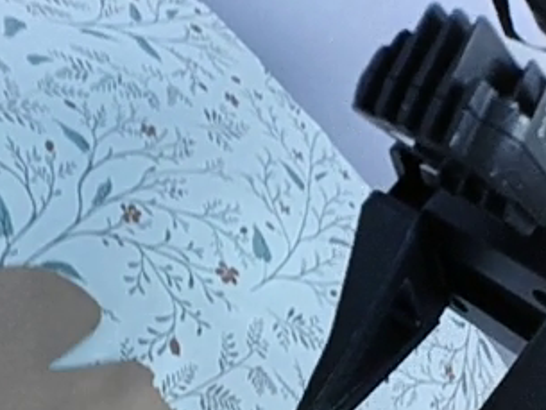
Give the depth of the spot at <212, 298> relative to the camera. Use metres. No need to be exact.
0.38 metres.
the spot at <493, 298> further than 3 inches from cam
Yes.
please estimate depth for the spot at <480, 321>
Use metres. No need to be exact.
0.20 metres.
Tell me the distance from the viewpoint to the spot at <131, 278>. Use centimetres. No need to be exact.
35 centimetres.
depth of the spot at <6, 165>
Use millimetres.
337 millimetres.
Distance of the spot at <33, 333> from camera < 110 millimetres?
No.
